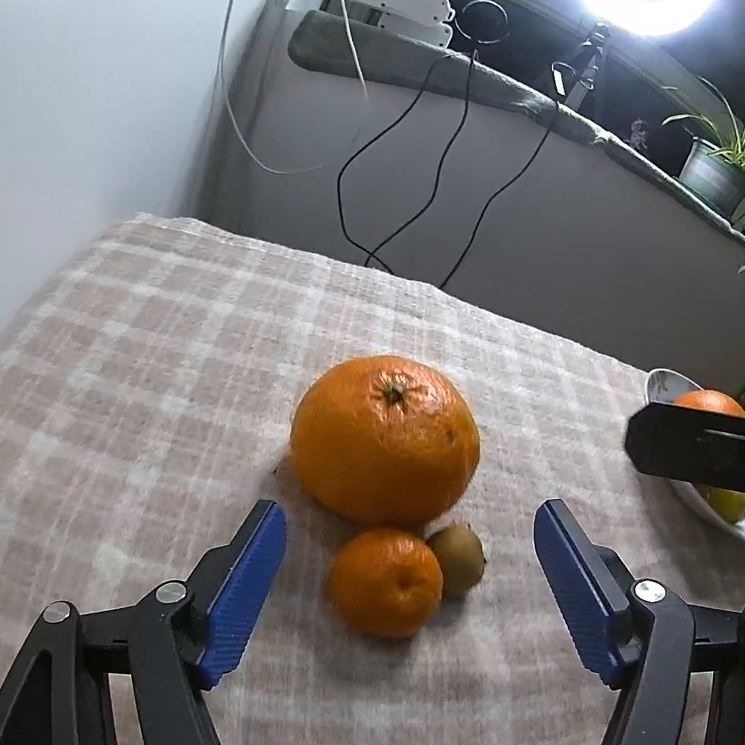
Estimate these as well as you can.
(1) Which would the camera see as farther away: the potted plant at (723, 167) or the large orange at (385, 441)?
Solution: The more distant is the potted plant.
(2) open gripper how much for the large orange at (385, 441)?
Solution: Looks like 7 cm.
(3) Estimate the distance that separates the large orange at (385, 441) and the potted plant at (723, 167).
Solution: Just about 78 cm.
